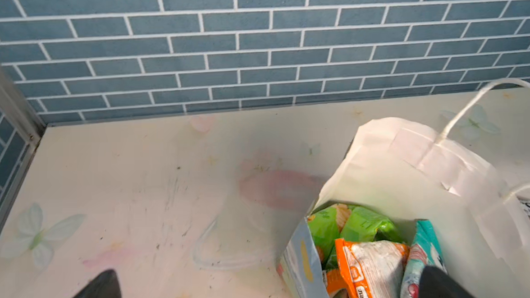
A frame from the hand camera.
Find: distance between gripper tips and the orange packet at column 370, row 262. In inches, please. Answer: 9.2
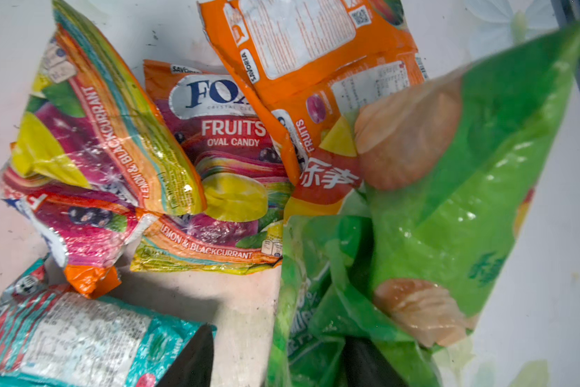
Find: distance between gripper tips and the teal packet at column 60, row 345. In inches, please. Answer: 5.7
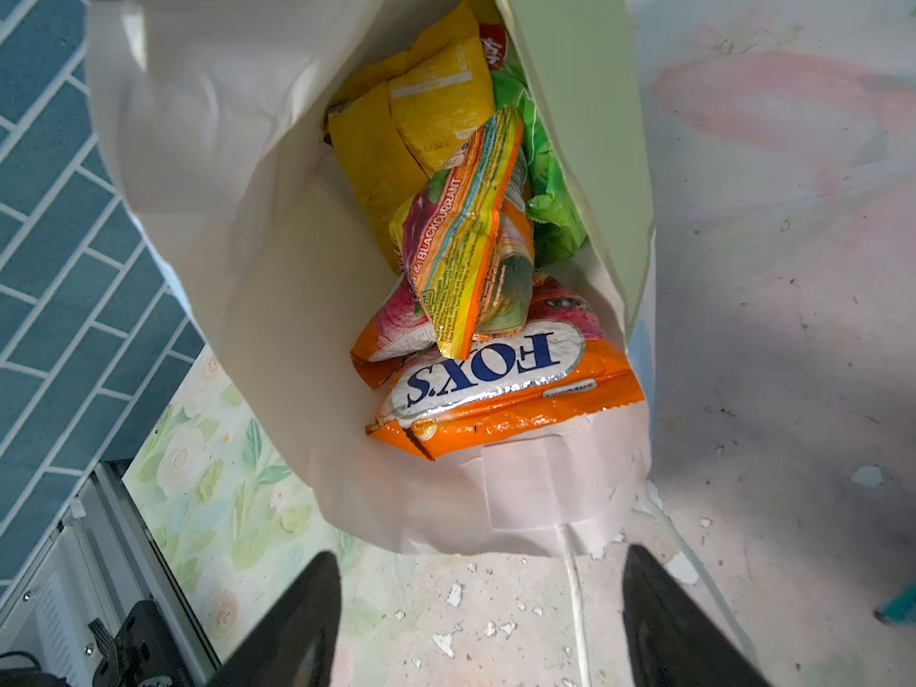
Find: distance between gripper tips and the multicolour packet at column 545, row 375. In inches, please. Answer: 3.6
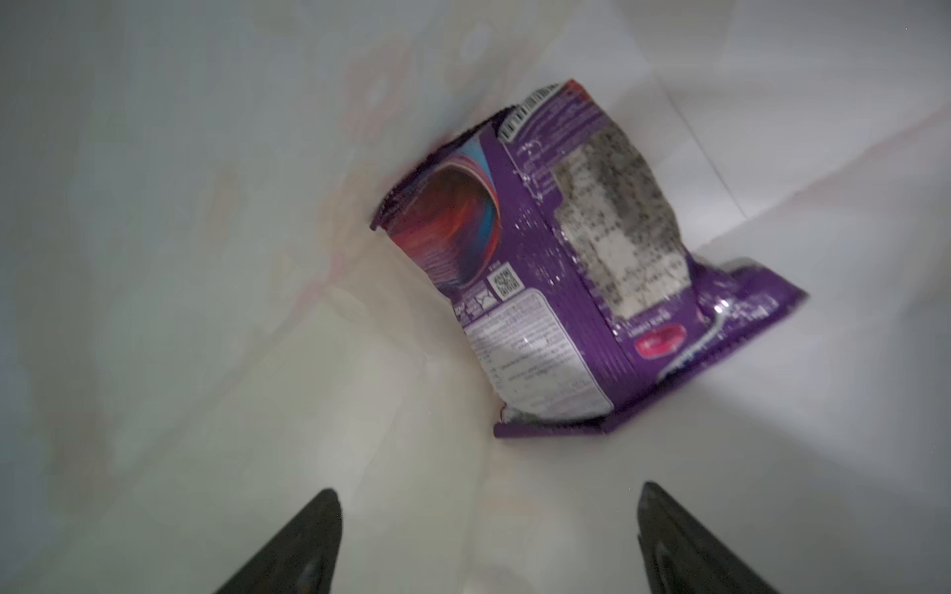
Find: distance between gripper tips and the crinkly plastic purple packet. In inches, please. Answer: 4.7
